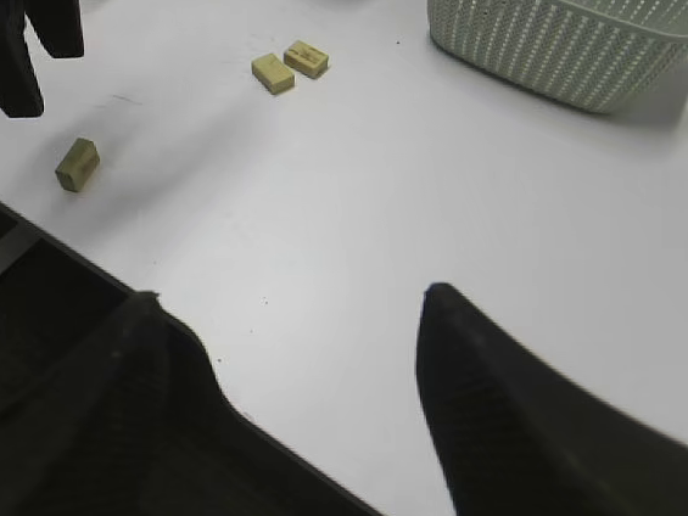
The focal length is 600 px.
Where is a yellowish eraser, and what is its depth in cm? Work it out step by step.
Position in the image: (272, 73)
Endpoints: (258, 58), (288, 88)
Size in pixels = sqrt((288 - 258)^2 + (88 - 58)^2) = 42 px
Actual size ≈ 3.5 cm
Distance = focal length * actual size / size in pixels = 600 * 3.5 / 42 = 50.0 cm
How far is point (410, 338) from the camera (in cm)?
35.7
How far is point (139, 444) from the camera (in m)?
0.101
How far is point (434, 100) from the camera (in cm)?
47.6
